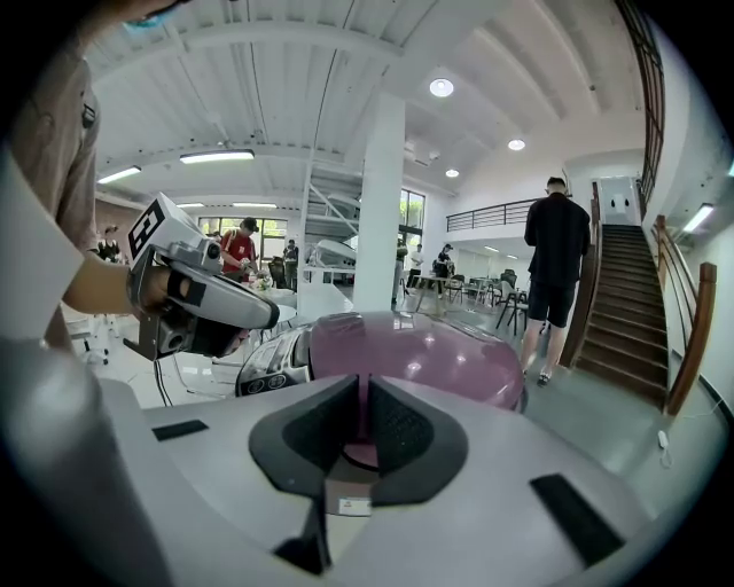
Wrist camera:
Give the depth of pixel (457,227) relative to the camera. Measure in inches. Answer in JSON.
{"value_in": 271.6}

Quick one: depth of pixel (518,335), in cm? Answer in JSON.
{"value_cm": 211.0}

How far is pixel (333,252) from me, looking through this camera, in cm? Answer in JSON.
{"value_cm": 142.1}

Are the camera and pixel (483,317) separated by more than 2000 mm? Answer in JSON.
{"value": true}

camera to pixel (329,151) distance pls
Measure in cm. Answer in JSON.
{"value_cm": 236.3}

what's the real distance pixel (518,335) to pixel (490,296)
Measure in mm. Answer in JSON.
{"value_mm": 2902}

